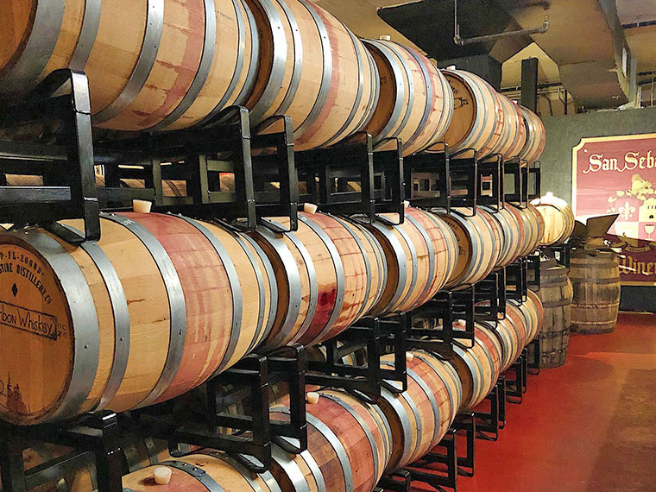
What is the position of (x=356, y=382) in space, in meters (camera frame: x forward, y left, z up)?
(2.70, -0.13, -0.64)

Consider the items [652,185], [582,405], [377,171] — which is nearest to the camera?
[377,171]

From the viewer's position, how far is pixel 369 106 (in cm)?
246

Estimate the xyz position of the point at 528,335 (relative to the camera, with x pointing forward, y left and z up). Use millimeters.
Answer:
(5413, -1873, -834)

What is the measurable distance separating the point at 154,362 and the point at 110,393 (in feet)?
0.38

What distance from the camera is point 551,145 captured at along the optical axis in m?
9.77

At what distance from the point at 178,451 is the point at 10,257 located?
1.09 metres

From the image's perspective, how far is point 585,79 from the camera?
802 cm

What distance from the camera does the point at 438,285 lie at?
10.2 feet

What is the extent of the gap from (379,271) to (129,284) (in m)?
1.36

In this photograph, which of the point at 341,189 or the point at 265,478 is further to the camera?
the point at 341,189

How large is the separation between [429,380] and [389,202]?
1.09 metres

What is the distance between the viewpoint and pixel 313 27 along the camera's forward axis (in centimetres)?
208

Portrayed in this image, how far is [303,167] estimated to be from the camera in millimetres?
2753

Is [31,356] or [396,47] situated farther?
[396,47]

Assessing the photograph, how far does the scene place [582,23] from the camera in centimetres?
601

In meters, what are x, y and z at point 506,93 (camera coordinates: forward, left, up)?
(12.91, -3.97, 3.39)

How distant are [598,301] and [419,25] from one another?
4418mm

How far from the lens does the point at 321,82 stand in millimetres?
2088

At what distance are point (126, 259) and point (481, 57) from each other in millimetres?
5635

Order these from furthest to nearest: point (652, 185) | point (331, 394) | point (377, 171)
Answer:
point (652, 185) → point (377, 171) → point (331, 394)

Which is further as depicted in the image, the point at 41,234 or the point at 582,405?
the point at 582,405

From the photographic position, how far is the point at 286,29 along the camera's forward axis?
6.28ft
